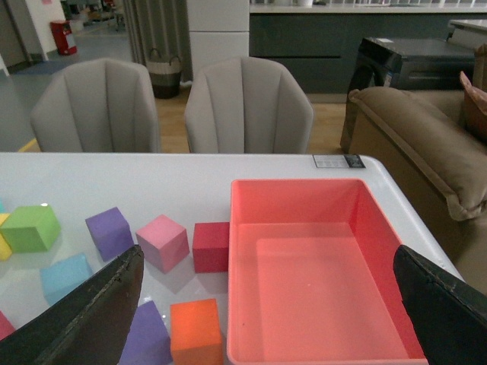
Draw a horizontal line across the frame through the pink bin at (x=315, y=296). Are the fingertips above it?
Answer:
yes
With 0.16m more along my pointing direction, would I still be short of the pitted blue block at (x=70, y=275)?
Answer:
yes
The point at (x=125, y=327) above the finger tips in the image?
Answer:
no
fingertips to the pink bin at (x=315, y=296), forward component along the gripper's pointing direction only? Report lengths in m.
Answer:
0.260m
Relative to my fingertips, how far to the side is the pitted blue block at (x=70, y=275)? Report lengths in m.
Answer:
left by 0.257m
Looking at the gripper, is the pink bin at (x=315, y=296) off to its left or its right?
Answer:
right
